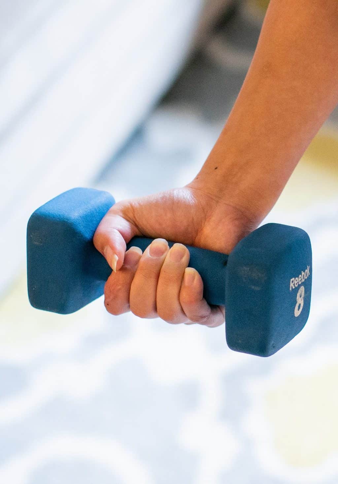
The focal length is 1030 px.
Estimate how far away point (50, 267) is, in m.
0.71
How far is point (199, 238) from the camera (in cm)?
75.1
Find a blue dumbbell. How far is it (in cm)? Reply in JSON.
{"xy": [226, 279], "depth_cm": 65.1}
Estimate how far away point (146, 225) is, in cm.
75.3
